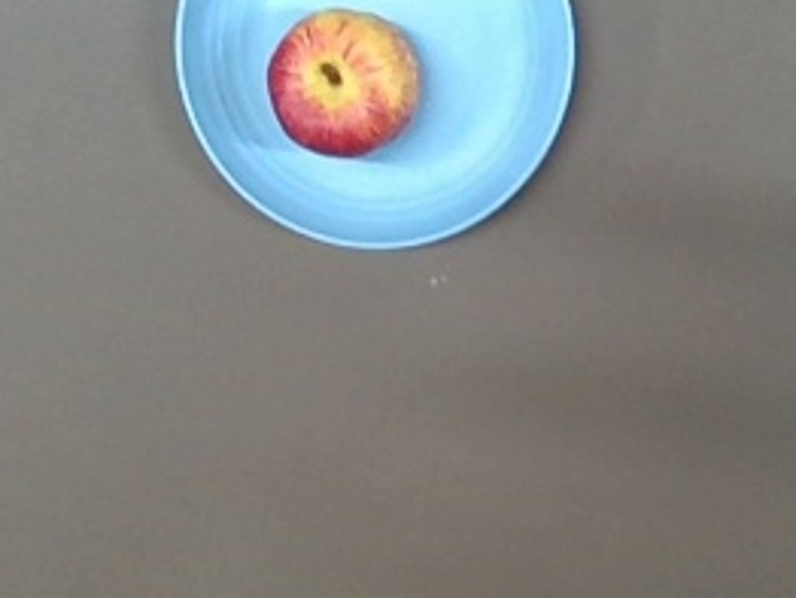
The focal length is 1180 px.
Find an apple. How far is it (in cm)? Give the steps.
Location: (344, 77)
Endpoints: (268, 83), (417, 83)
Span in the image = 417 - 268 = 149 px
Physical span: about 7.0 cm
Distance from the camera = focal length * physical span / span in the image = 1180 * 7.0 / 149 = 55.4 cm
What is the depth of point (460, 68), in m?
0.608
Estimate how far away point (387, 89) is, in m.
0.555
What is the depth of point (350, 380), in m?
0.654
